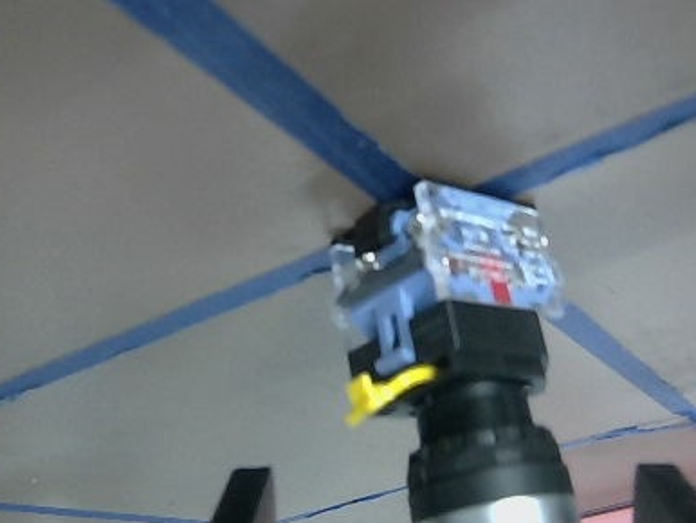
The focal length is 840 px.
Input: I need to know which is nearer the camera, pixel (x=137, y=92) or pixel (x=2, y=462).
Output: pixel (x=137, y=92)
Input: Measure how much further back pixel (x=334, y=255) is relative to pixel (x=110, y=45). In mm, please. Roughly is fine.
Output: 53
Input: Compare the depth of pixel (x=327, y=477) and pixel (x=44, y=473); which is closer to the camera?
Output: pixel (x=44, y=473)
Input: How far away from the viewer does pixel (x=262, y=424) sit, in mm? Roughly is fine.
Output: 289
